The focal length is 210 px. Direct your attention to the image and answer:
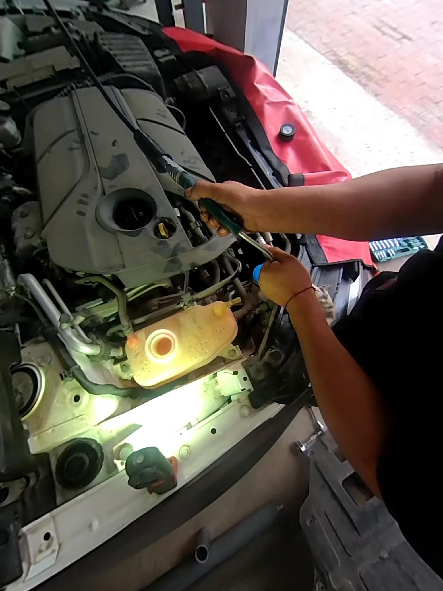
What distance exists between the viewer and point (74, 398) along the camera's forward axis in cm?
36.4

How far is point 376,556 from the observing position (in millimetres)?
651

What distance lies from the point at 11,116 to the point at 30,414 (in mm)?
885

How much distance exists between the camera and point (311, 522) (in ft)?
2.675

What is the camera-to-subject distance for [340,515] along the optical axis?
0.786m

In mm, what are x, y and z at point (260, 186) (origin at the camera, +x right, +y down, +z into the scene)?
(127, -354, 690)

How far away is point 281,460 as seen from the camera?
1.148m

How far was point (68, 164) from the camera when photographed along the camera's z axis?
1.661ft

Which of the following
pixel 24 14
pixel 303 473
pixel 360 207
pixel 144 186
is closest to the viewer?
pixel 360 207

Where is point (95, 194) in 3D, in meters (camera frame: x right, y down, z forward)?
(-0.285, -0.228, 0.482)

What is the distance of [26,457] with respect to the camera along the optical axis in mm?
324

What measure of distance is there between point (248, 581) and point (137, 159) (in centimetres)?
164.0

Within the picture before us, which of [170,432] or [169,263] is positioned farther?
[169,263]

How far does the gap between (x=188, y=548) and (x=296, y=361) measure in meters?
1.241

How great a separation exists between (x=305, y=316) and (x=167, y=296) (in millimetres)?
320

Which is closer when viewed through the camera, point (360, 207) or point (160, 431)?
point (360, 207)

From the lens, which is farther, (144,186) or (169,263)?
(144,186)

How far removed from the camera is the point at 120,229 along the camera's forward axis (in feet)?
1.516

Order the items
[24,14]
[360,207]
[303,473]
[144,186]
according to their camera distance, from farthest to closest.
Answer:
[303,473]
[24,14]
[144,186]
[360,207]

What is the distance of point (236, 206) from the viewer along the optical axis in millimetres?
324

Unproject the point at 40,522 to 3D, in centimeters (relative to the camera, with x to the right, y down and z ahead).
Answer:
(-27.1, 34.1, 31.9)

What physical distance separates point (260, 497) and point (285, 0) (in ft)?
9.656

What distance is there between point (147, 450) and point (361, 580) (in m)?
0.895
